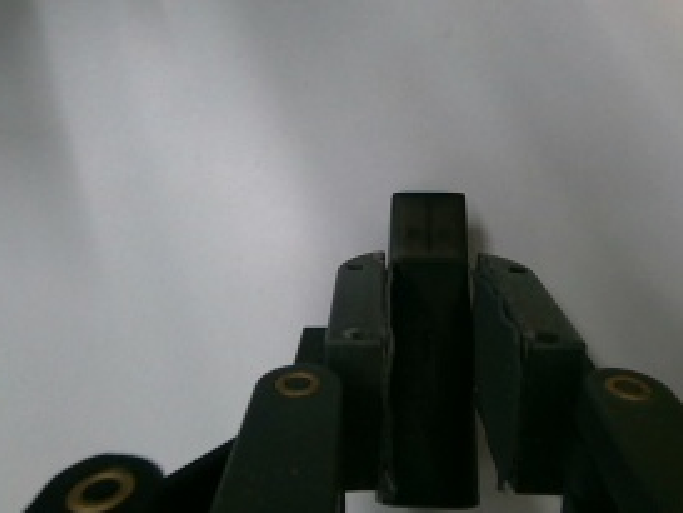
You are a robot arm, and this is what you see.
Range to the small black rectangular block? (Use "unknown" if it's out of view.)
about 3.4 in

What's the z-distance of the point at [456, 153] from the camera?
about 5.2 in

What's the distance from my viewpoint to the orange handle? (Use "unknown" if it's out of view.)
unknown

